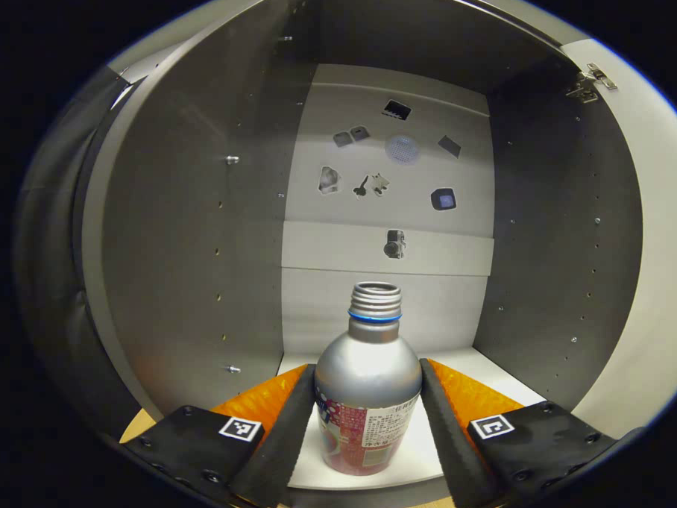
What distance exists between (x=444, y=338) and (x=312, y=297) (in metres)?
0.257

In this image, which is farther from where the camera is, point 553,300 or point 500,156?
point 500,156

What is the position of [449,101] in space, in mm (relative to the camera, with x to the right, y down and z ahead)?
(205, -344, 340)

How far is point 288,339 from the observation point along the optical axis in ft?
1.232

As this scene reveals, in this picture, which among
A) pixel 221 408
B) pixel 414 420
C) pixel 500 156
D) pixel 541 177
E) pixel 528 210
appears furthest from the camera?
pixel 500 156

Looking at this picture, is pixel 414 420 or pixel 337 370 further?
pixel 414 420

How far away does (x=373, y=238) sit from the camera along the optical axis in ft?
1.198

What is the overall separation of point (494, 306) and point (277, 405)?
393 millimetres

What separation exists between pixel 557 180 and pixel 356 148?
313 millimetres

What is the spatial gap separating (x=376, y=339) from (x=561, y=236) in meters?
0.292

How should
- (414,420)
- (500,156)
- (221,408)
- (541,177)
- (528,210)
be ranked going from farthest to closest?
(500,156) > (528,210) > (541,177) > (414,420) > (221,408)

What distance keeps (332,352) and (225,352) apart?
9.2 centimetres

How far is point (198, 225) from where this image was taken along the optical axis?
0.118m

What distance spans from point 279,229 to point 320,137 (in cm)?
18.5

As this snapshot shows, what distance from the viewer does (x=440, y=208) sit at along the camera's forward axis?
0.363 meters

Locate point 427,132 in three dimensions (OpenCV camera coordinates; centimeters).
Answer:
(15.0, -24.6, 34.9)

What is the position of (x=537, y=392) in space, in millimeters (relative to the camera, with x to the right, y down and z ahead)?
(271, 223, 188)

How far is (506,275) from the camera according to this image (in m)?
0.319

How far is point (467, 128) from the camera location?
0.347 m

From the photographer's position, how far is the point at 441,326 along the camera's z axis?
1.257ft

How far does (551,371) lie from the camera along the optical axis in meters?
0.179

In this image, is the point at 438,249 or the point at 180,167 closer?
the point at 180,167

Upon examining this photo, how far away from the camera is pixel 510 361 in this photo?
0.888 feet
